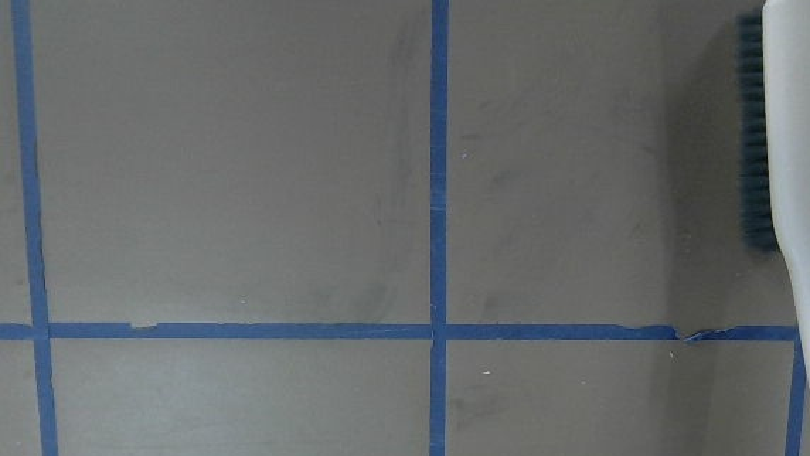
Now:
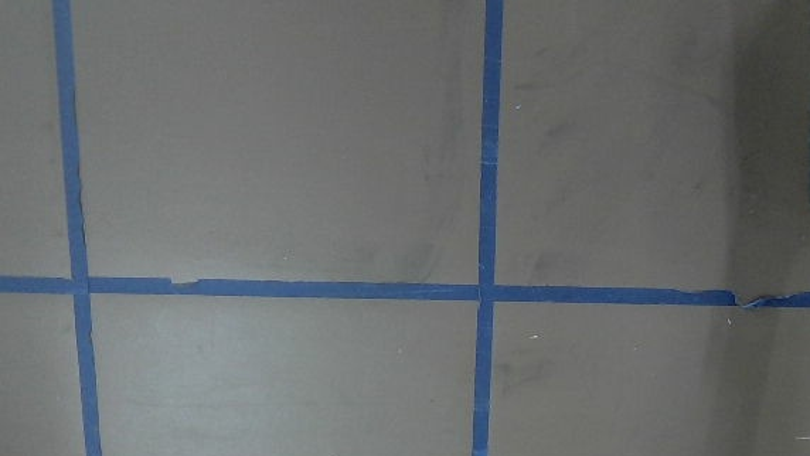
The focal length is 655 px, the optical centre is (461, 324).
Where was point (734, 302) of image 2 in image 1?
[675, 336]
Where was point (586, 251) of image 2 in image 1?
[534, 290]
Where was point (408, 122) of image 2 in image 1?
[360, 171]
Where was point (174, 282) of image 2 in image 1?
[134, 326]
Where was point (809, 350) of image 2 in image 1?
[747, 380]
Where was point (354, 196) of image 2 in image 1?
[310, 241]
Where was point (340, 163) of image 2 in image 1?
[296, 210]
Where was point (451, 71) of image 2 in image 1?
[400, 123]
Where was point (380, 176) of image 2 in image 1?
[334, 222]
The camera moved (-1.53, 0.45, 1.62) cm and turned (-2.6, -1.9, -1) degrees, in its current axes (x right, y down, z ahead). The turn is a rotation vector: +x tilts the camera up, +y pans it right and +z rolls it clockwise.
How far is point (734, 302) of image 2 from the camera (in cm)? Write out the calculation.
Same point in image 1: (675, 336)
Lens distortion: small
With the camera's turn undone = (675, 336) rotated by (2.6, 1.9, 1) degrees = (699, 310)
Parallax in x = 699 − 734 = -35 px
Pixels from centre = 699 − 461 = 238 px
Depth = (focal length × move right − pixels from centre × move ahead) / parallax = (655 × (-1.53) − 238 × 1.62) / (-35) = (-1002.15 − 385.56) / (-35) = -1387.71 / (-35) = 39.6 cm
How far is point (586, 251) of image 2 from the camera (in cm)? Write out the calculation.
Same point in image 1: (534, 290)
Lens distortion: small
With the camera's turn undone = (534, 290) rotated by (2.6, 1.9, 1) degrees = (557, 261)
Parallax in x = 557 − 586 = -29 px
Pixels from centre = 557 − 461 = 96 px
Depth = (focal length × move right − pixels from centre × move ahead) / parallax = (655 × (-1.53) − 96 × 1.62) / (-29) = (-1002.15 − 155.52) / (-29) = -1157.67 / (-29) = 39.9 cm
